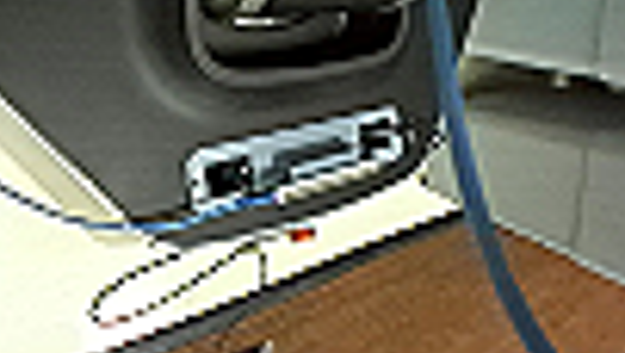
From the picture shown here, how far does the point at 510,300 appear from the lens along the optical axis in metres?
0.178

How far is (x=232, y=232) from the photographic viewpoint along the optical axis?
1.512 ft

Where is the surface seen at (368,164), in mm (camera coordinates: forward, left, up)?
(499, -50, 11)

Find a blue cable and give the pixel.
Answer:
(461, 151)

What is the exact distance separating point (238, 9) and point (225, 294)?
0.635 meters

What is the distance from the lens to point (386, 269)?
3.775 ft

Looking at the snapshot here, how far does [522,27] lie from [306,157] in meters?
0.544

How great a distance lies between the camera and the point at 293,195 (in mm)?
463

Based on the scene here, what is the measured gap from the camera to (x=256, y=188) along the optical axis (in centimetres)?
46.3

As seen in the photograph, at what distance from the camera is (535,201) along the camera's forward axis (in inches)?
36.22

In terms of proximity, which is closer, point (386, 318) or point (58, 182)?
point (58, 182)

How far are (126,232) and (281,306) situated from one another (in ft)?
2.102

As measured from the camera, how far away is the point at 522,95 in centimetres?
103.4

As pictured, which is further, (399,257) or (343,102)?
(399,257)

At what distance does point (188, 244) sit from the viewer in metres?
0.443

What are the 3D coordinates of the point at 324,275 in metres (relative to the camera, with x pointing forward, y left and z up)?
(1.047, -0.024, -0.180)

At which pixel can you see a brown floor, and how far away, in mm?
(411, 318), 1165 mm

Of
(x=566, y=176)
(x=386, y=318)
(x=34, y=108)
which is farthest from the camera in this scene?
(x=386, y=318)

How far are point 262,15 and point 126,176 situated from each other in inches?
5.88
